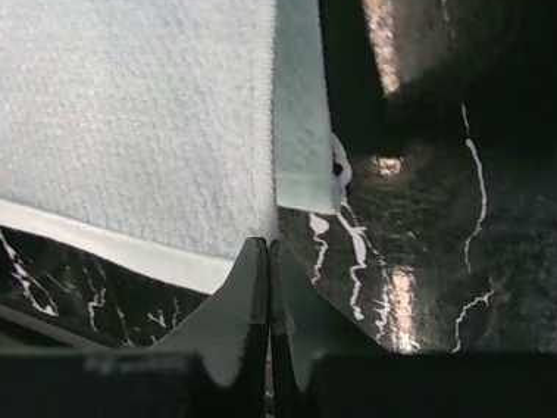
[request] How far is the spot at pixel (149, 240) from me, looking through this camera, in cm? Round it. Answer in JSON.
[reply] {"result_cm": 21}
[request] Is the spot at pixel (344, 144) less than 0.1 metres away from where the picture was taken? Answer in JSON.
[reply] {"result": false}
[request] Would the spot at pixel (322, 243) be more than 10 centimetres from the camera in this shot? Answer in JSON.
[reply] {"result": true}
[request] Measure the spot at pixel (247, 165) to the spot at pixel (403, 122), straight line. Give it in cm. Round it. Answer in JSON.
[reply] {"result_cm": 5}
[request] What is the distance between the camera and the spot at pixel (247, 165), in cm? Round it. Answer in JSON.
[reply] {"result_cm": 18}
